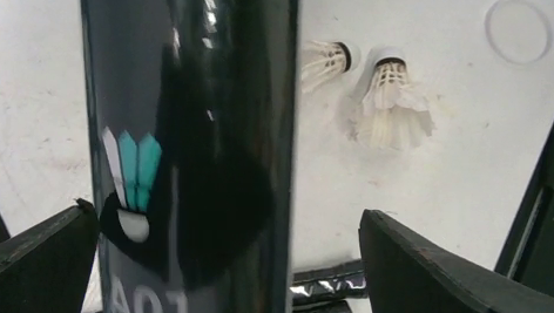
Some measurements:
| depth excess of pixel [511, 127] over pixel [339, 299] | 8.1cm. |
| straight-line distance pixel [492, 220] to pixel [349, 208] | 13.0cm. |
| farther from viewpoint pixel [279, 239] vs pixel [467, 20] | Pixel [467, 20]. |
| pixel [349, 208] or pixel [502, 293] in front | Pixel [502, 293]. |
